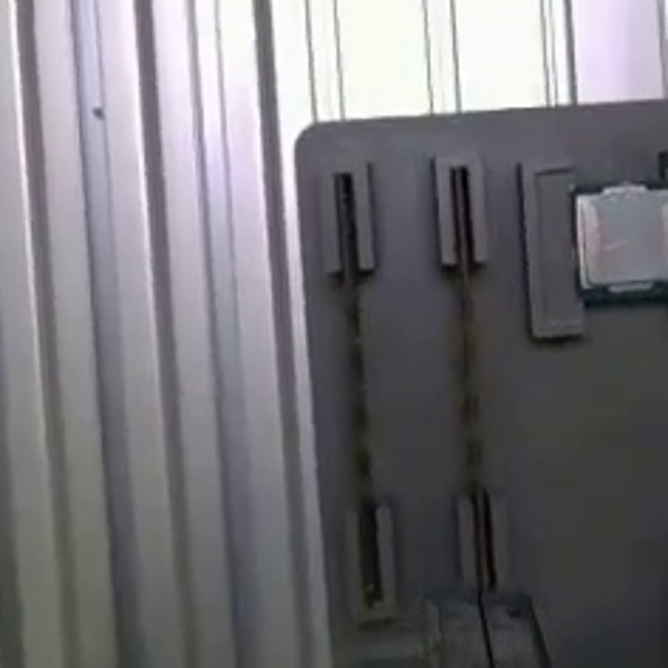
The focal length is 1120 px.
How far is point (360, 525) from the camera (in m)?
0.36
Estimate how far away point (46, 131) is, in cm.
37.2
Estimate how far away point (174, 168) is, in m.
0.37
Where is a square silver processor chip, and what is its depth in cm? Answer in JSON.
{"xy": [626, 225], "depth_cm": 35.8}
